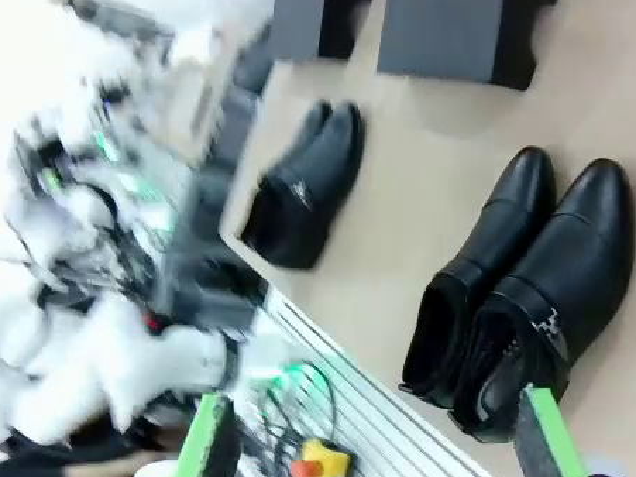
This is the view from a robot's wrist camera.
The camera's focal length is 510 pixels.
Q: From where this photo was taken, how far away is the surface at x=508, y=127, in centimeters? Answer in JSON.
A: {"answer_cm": 54.2}
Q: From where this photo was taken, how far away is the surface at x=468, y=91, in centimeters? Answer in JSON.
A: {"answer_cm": 60.5}
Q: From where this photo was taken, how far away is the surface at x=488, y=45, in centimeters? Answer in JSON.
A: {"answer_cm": 49.7}
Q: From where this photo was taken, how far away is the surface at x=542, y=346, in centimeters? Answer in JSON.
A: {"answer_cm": 37.2}
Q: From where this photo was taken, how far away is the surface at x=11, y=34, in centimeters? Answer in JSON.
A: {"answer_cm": 375.1}
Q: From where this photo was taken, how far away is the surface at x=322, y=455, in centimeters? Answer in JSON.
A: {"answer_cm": 81.9}
